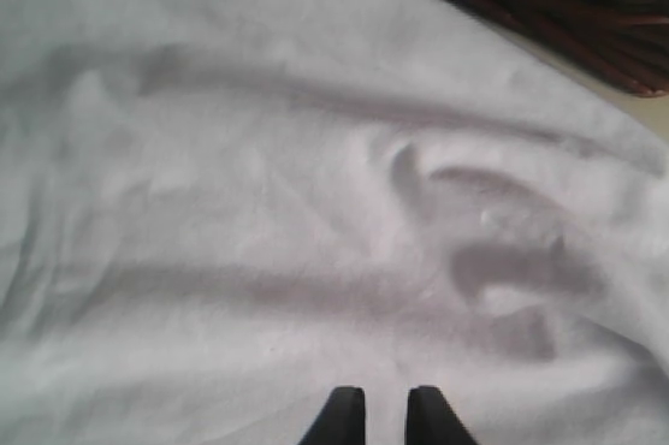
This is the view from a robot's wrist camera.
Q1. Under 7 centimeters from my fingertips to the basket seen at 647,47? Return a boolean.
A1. false

